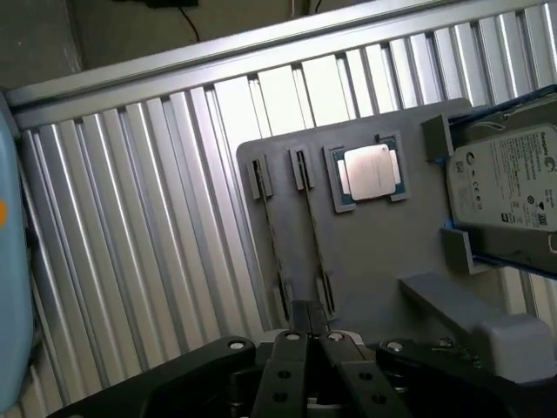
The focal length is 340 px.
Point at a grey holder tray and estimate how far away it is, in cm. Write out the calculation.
Location: (376, 243)
Opposite edges: (258, 256), (449, 218)
Apparent span = √((449 − 258)² + (256 − 218)²) = 195 px
Physical span ≈ 17.0 cm
Distance = focal length × physical span / apparent span = 340 × 17.0 / 195 = 29.6 cm
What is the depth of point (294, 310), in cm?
14.1
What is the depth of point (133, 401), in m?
0.075
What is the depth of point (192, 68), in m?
0.309
